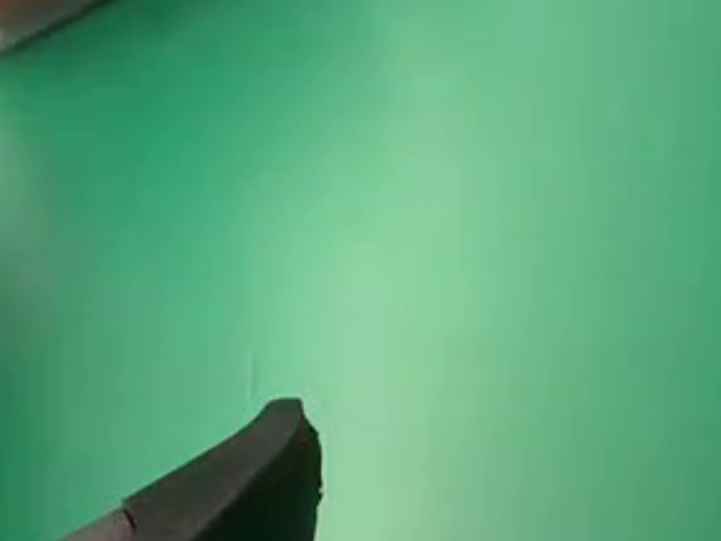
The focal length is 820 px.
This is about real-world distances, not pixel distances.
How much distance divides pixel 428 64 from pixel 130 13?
4.77 inches

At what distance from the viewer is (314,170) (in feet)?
0.754

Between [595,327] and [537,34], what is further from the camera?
[537,34]

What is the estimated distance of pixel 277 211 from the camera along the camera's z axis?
22.2 centimetres

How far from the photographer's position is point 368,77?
0.254 metres

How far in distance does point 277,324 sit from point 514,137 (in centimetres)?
8.2

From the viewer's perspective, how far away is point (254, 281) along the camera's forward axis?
20.6cm

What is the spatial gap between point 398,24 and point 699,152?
112 mm

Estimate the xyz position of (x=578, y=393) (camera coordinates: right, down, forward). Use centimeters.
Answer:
(4.5, 2.5, 16.4)

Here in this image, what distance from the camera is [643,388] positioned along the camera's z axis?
0.162 meters

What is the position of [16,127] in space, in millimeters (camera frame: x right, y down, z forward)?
(-107, -45, 276)

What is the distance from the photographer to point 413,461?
0.535ft

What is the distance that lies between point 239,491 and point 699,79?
0.632 ft

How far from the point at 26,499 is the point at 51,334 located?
45 mm

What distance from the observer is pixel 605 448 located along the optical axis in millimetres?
155

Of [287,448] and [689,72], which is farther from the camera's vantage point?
[689,72]

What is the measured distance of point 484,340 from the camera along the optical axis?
0.179 metres

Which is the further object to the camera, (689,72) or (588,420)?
(689,72)

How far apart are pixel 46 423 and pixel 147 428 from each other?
25mm

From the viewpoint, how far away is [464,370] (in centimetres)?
17.5

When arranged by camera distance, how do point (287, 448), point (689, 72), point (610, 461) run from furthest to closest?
point (689, 72), point (610, 461), point (287, 448)

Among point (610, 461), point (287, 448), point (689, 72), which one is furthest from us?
point (689, 72)

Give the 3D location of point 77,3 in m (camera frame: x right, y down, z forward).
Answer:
(-0.101, -0.097, 0.315)
